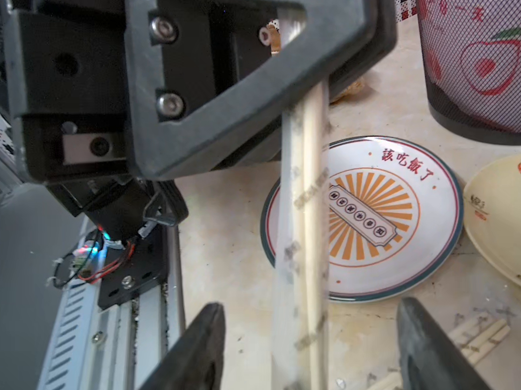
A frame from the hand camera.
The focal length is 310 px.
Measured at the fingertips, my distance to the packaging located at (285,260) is 2.5 cm.
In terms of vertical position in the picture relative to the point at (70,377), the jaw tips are further up.
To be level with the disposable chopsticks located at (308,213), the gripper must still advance 0.5 cm.
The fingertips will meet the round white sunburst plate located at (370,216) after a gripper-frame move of 6.3 cm right, 11.4 cm down and 19.7 cm forward.
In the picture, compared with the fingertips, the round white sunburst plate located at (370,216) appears higher.
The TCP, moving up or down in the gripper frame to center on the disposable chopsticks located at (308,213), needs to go 3.6 cm up.
